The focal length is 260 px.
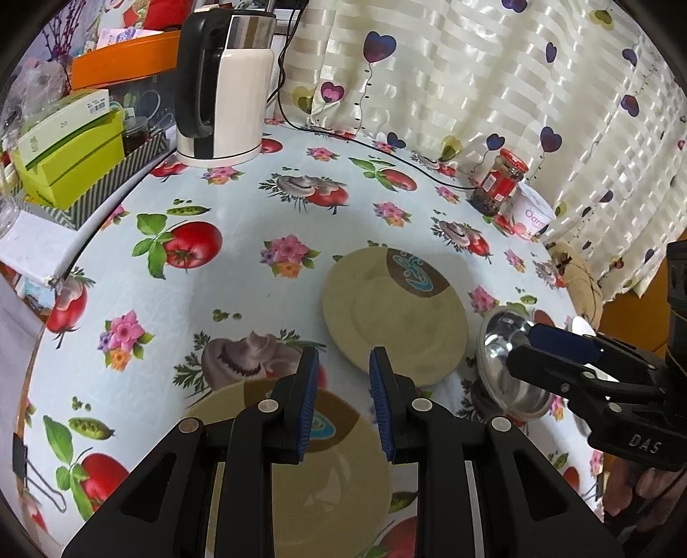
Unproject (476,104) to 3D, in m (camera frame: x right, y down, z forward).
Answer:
(0.277, -0.377, 0.390)

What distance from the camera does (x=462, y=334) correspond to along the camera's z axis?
0.784 feet

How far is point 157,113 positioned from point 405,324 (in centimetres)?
55.0

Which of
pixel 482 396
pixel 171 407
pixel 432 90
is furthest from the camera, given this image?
pixel 432 90

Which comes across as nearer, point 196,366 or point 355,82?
point 196,366

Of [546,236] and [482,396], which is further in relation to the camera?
[546,236]

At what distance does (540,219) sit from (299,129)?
52.1 centimetres

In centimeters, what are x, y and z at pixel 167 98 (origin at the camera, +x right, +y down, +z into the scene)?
(-33.6, -36.6, 32.6)

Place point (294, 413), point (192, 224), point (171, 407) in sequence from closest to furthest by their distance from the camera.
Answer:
1. point (294, 413)
2. point (171, 407)
3. point (192, 224)

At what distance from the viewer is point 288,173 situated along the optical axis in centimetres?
35.4

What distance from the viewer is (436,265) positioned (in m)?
0.314

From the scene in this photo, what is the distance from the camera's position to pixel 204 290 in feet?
0.705

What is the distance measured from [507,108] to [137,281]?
66.6cm

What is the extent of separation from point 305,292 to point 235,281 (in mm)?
66

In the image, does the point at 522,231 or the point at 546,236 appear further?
the point at 546,236

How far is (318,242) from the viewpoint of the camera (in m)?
0.283

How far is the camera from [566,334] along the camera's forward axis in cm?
12.9

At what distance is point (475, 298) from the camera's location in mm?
301

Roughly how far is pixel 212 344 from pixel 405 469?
18.4cm

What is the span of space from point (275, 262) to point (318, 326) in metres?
0.078

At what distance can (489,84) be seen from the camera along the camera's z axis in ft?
1.127

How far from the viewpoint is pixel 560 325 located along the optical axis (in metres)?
0.331

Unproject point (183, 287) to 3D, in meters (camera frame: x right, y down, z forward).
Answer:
(-0.143, -0.001, 0.210)
